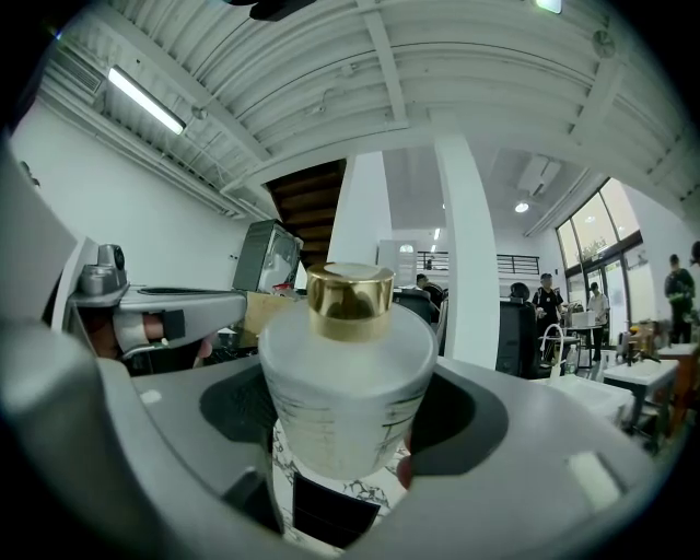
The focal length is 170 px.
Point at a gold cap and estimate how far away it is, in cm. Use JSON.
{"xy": [348, 296], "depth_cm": 6.6}
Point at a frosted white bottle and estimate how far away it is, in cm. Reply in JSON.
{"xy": [348, 360], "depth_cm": 6.4}
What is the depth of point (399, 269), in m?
2.104
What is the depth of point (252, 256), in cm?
168.4
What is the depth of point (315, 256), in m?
2.914
